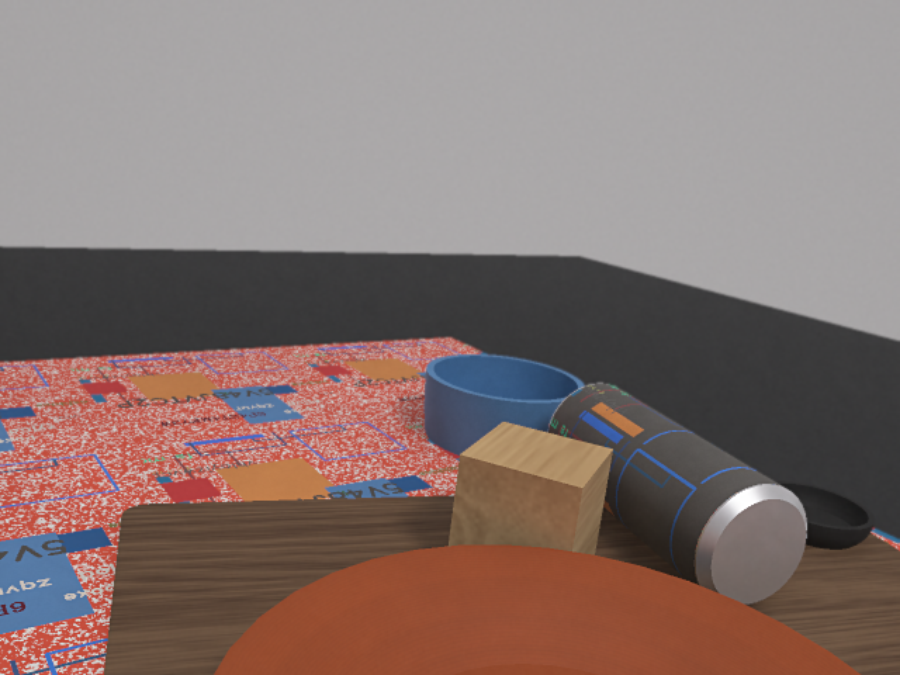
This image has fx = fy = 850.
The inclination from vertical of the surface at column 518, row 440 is 90°.
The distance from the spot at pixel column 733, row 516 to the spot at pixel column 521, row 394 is 23 centimeters.
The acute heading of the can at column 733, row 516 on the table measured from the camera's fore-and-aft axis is 22°.
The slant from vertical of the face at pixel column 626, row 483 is 10°.
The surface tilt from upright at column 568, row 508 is 0°.
